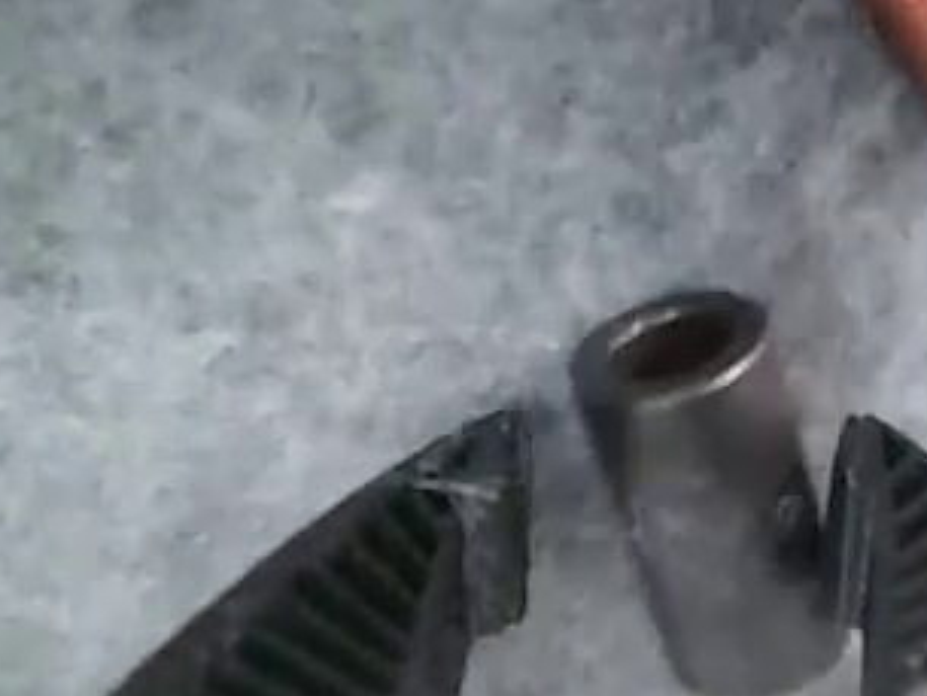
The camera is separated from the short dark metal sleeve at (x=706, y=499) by 0.120 m.
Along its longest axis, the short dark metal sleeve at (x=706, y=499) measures 0.039 m.
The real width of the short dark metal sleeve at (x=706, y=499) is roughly 0.018 m.
